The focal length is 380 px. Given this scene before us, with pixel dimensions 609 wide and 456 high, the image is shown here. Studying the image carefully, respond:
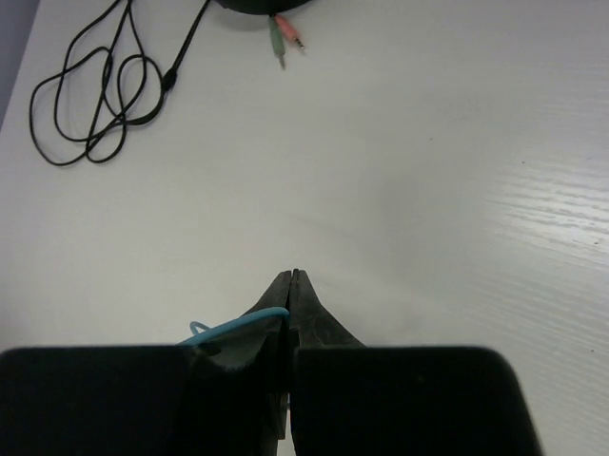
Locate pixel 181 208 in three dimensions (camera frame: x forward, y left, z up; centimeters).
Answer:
(32.4, 10.8, 1.9)

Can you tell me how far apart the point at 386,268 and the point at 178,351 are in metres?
0.212

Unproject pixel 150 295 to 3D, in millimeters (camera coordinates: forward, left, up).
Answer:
(326, 136, -57)

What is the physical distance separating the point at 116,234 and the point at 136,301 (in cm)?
7.2

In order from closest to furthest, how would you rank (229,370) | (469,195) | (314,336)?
(229,370), (314,336), (469,195)

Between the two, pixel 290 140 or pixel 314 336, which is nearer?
pixel 314 336

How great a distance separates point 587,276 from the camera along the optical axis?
0.617ft

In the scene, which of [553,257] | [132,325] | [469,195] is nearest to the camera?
[553,257]

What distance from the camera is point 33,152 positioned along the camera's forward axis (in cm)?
44.8

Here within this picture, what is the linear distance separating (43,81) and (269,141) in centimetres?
34.0

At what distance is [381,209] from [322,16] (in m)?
0.159

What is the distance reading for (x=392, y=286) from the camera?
0.232 m

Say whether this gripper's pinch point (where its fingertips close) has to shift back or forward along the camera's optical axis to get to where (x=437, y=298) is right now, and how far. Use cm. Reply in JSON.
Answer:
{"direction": "forward", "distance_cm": 7.0}

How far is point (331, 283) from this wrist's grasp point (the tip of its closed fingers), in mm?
106

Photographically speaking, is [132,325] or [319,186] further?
[132,325]

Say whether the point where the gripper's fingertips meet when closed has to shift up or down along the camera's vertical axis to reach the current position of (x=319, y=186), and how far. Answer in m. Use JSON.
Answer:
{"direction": "up", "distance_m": 0.050}

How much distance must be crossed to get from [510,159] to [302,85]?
15.5 cm

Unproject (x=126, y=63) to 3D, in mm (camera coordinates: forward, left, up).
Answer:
(385, 186, 174)

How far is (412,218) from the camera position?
0.232 meters

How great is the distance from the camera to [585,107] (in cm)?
19.9

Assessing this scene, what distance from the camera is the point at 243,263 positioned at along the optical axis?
0.939ft

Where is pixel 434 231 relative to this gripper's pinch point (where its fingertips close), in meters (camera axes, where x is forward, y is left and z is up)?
(0.076, -0.082, 0.019)

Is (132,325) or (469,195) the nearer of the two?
(469,195)

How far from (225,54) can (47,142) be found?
0.867 feet

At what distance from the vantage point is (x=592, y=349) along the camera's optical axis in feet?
0.601

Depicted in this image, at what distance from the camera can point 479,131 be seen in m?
0.222

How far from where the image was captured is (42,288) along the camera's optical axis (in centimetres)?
40.3
